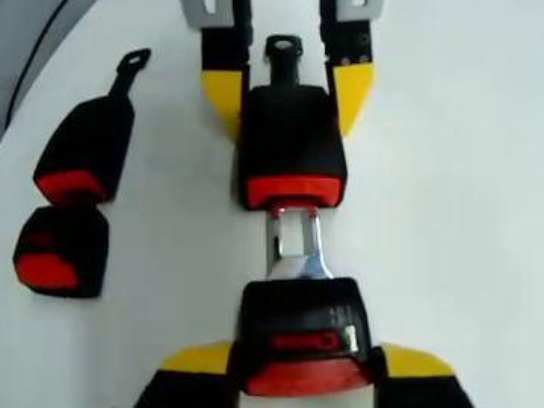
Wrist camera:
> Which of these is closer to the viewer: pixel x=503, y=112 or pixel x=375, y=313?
Pixel x=375, y=313
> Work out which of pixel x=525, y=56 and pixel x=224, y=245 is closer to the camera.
Pixel x=224, y=245
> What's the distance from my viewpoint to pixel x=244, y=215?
16.3cm
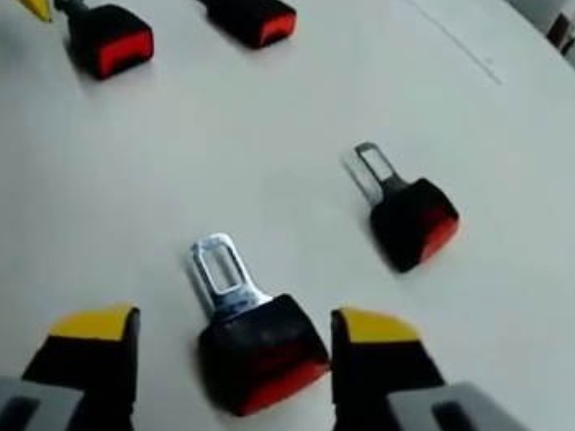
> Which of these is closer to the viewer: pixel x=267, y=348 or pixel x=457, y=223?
Pixel x=267, y=348
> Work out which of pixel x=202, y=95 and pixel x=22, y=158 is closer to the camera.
Pixel x=22, y=158
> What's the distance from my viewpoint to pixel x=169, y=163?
19.7cm
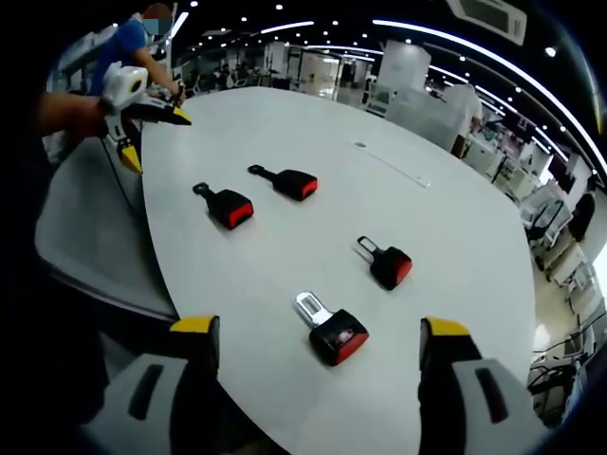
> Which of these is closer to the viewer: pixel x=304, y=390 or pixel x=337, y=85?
Pixel x=304, y=390
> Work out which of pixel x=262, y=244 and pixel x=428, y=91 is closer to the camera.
Pixel x=262, y=244
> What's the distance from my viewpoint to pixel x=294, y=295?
23.1cm
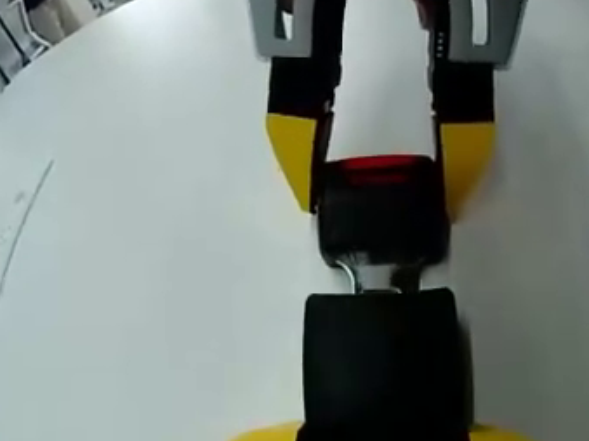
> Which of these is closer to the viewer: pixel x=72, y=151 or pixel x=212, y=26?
Pixel x=72, y=151
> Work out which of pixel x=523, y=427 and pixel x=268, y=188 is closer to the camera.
Pixel x=523, y=427
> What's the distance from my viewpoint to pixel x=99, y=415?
15.0cm
